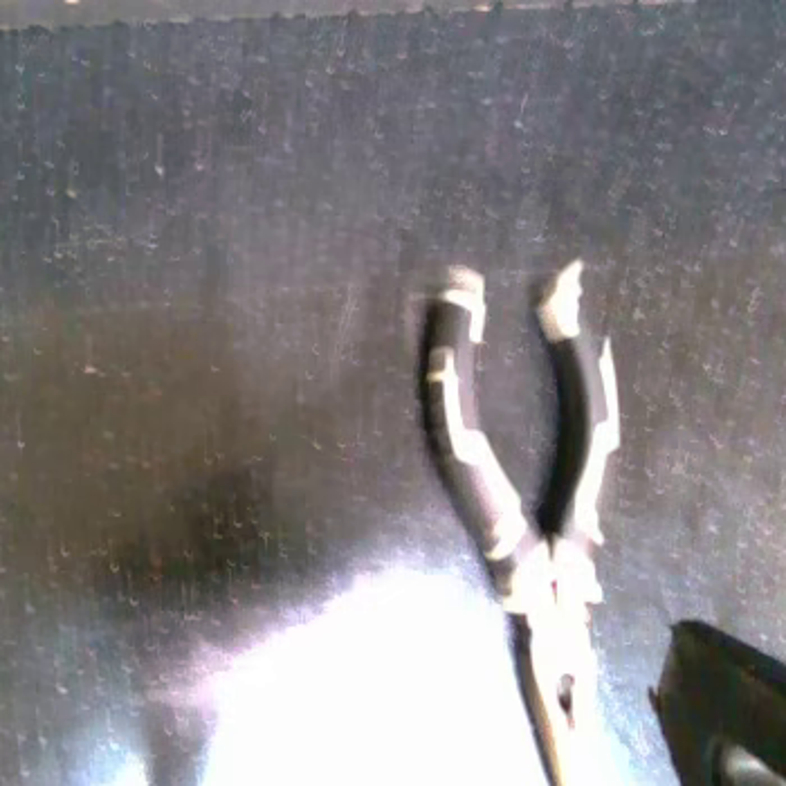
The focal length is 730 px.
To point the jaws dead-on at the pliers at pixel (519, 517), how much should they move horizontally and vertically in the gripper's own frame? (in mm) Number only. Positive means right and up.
[65, -59]

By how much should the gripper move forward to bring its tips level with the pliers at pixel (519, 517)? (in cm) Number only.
12.3

